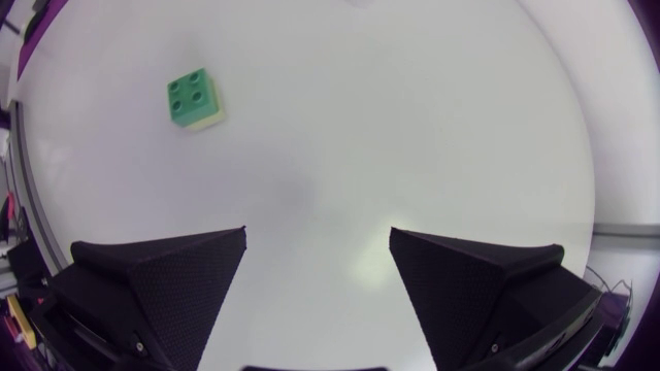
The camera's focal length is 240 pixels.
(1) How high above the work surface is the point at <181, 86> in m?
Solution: 0.045 m
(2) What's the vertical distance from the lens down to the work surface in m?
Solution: 0.187 m
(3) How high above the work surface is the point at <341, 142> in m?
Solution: 0.000 m
